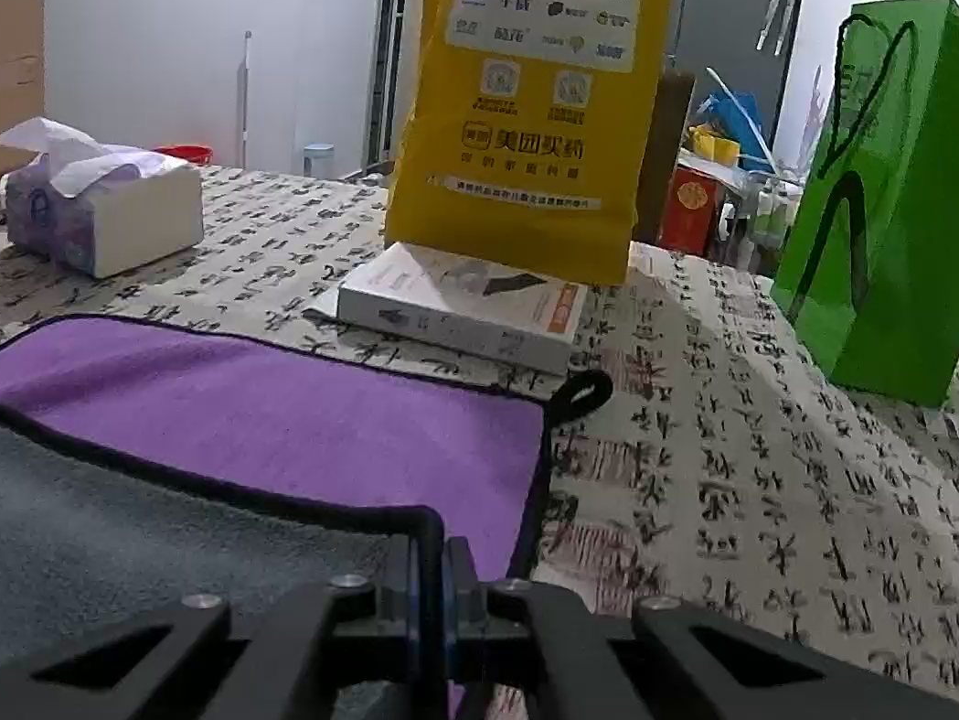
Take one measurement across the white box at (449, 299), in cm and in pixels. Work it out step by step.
True size ≈ 13.3 cm
Opposite edges: (348, 275), (576, 331)
Size in pixels = √((576 − 348)² + (331 − 275)²) = 235 px
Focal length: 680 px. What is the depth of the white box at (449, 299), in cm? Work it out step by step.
Distance = focal length × true size / size in pixels = 680 × 13.3 / 235 = 38.5 cm
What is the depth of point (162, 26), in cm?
262.7
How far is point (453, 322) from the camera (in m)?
0.36
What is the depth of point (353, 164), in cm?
345.5
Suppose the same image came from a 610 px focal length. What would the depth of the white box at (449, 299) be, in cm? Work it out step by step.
Distance = focal length × true size / size in pixels = 610 × 13.3 / 235 = 34.5 cm
